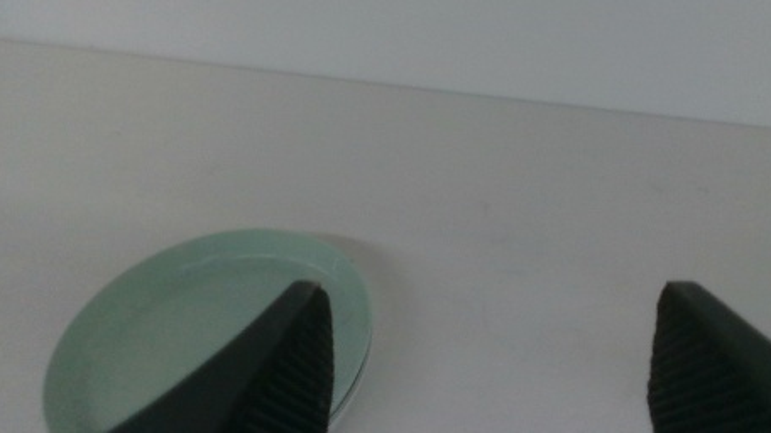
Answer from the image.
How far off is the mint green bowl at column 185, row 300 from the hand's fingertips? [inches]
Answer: 16.9 inches
